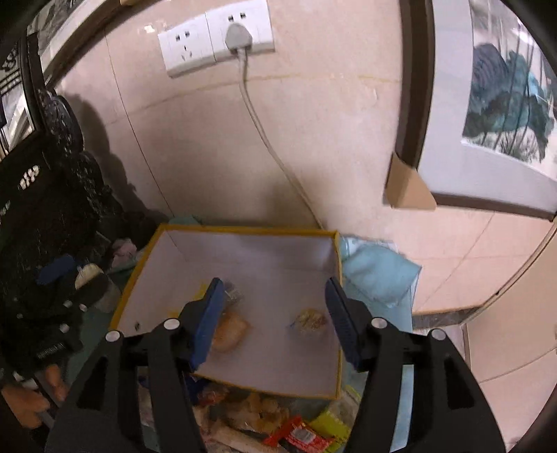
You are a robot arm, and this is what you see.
For the round bun located at (x=230, y=331) versus the spot at (x=254, y=199), the deeper object is the spot at (x=254, y=199).
The camera sees the spot at (x=384, y=93) at a depth of 224 millimeters.
The estimated depth of the spot at (x=205, y=143) from the camera is 334 millimeters.
